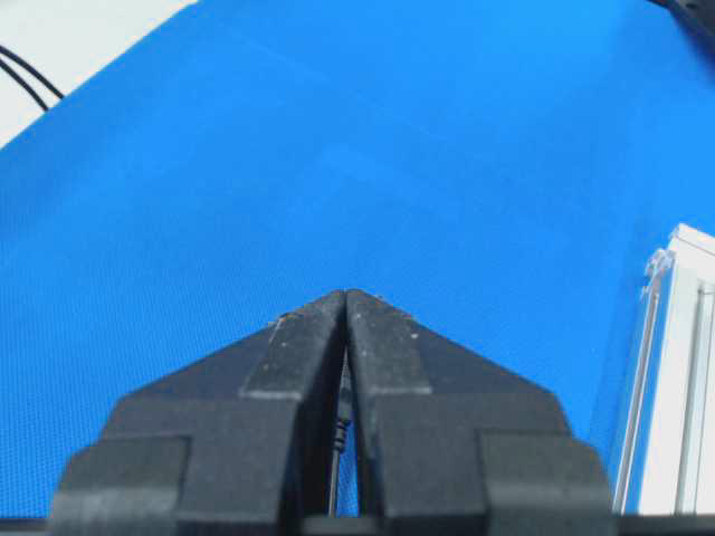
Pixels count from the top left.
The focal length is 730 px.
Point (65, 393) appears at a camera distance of 9 in.
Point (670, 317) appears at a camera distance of 11 in.
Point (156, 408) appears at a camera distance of 3 in.
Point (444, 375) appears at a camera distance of 3 in.
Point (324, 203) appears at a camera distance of 12 in.
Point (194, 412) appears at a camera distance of 3 in.
